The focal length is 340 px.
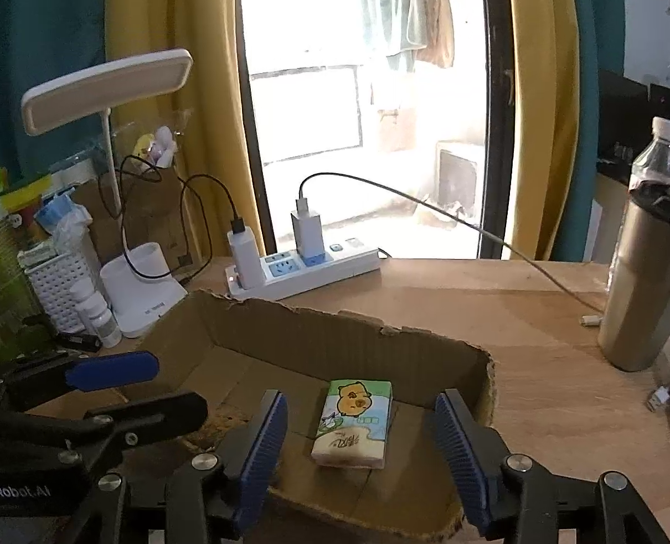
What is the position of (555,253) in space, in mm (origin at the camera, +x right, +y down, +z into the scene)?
(683, -73, 907)

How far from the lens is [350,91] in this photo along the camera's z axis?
5.531 feet

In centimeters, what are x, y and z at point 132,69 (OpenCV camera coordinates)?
(-16.8, -17.0, 20.7)

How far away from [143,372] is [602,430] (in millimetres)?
332

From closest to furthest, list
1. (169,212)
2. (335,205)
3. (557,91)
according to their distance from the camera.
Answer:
(169,212), (557,91), (335,205)

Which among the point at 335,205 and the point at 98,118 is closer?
the point at 98,118

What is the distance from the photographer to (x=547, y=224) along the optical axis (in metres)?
0.847

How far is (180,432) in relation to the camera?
12.1 cm

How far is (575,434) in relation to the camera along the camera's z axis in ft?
0.622

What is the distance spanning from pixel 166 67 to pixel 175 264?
1.025 feet

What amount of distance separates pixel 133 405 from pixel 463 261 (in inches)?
16.21

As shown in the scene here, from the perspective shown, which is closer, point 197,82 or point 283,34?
point 197,82

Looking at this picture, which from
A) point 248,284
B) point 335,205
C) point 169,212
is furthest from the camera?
point 335,205

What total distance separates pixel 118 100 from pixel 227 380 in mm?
273

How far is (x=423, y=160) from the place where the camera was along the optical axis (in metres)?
1.719

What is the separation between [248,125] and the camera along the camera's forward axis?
687mm

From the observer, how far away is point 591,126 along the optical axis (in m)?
0.707

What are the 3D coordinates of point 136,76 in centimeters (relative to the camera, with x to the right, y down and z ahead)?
(-16.9, -16.8, 21.8)

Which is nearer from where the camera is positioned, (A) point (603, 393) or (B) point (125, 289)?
(A) point (603, 393)

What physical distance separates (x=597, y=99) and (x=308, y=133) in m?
1.545

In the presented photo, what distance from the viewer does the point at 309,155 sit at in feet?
6.499

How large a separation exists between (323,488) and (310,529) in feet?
0.099

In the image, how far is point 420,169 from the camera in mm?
1758
